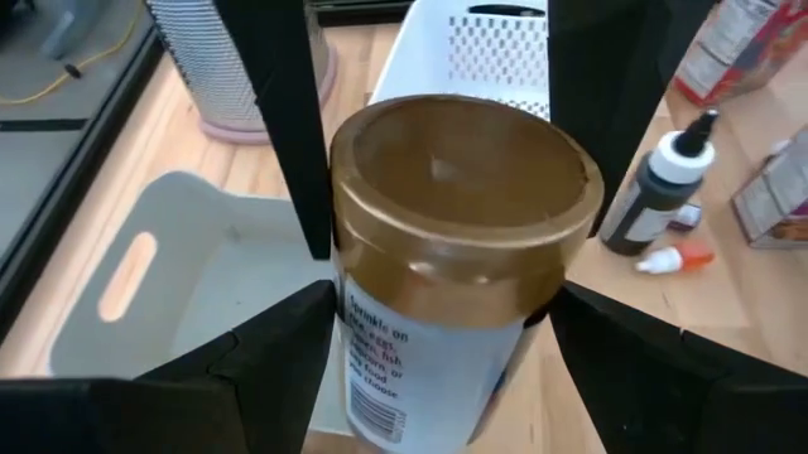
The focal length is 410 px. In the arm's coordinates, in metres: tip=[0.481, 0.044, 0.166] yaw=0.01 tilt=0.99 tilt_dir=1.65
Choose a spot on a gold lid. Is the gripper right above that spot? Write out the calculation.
Gold lid: pixel (461, 189)
Going straight down, the gripper lands at: (445, 301)
Error right in the picture ≈ 0.005 m
Error up in the picture ≈ 0.014 m
Picture right, in the arm's axes = (cos(yaw), sin(yaw)) = (cos(0.01), sin(0.01)) = (1.000, 0.010)
Picture up, in the arm's axes = (-sin(yaw), cos(yaw)) = (-0.010, 1.000)
Move = error right × picture right + error up × picture up = 0.005 × (1.000, 0.010) + 0.014 × (-0.010, 1.000) = (0.005, 0.014) m
Goal = tip + move = (0.481, 0.044) + (0.005, 0.014) = (0.486, 0.058) m
Length of the move = √(0.005² + 0.014²) = 0.015 m
Lined up (within 0.02 m)? 0.015 < 0.02, so yes
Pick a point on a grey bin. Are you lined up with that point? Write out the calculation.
Grey bin: pixel (166, 266)
Going straight down, the gripper lands at: (445, 301)
Error right in the picture ≈ -0.187 m
Error up in the picture ≈ 0.095 m
Picture right, in the arm's axes = (cos(yaw), sin(yaw)) = (cos(0.01), sin(0.01)) = (1.000, 0.010)
Picture up, in the arm's axes = (-sin(yaw), cos(yaw)) = (-0.010, 1.000)
Move = error right × picture right + error up × picture up = -0.187 × (1.000, 0.010) + 0.095 × (-0.010, 1.000) = (-0.188, 0.093) m
Goal = tip + move = (0.481, 0.044) + (-0.188, 0.093) = (0.293, 0.137) m
Length of the move = √((-0.188)² + 0.093²) = 0.210 m
Lined up (within 0.02 m)? 0.210 ≥ 0.02, so no
